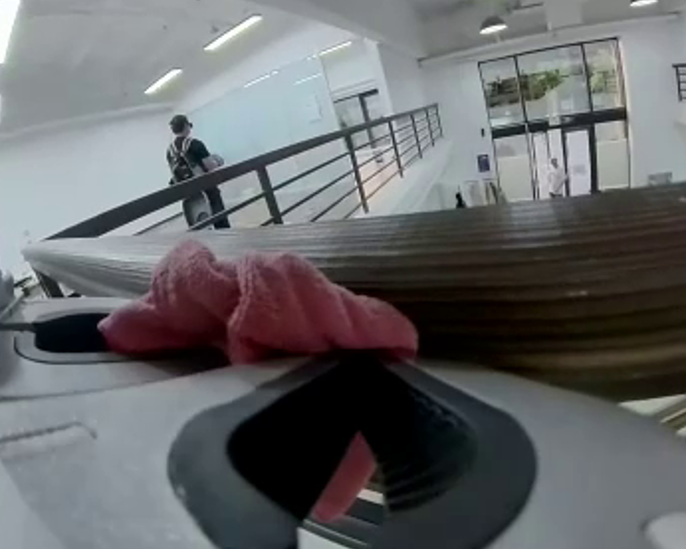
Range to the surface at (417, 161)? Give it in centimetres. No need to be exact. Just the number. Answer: 451
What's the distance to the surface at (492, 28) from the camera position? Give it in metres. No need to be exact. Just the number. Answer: 3.72
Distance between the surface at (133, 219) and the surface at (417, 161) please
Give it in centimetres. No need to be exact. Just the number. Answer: 431
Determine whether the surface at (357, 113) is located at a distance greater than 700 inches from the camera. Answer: No.
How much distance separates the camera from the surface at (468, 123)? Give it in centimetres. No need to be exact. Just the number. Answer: 615
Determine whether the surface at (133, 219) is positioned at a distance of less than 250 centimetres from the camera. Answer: Yes.
